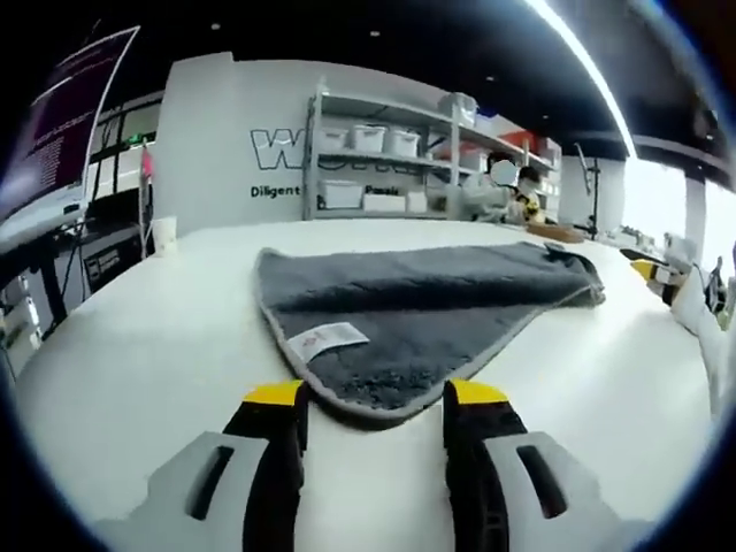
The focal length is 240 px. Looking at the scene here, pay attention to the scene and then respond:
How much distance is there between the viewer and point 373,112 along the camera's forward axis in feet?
7.195

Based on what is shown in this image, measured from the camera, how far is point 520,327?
0.639 feet

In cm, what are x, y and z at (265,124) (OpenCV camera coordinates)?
(-114.5, -160.4, 203.9)

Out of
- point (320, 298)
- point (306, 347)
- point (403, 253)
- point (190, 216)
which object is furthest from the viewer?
point (190, 216)

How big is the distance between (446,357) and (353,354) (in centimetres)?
6.4

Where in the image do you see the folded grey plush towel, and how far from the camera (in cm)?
(426, 315), 21.7 cm

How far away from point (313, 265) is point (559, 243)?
1.099 m

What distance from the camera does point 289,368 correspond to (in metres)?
0.144

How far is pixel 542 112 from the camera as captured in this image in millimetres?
2729

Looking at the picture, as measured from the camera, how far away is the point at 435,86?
2.660m

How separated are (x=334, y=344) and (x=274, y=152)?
8.691ft

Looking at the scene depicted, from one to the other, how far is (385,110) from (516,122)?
10.355ft

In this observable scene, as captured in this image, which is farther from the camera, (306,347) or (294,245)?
(294,245)

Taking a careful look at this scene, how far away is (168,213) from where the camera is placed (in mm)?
1788

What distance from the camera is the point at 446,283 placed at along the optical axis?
226 mm

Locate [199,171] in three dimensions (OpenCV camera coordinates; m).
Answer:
(-1.772, -1.064, 1.858)

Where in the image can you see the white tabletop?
[139, 334]

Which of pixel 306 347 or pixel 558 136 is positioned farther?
pixel 558 136

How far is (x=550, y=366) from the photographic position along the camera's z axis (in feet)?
0.457
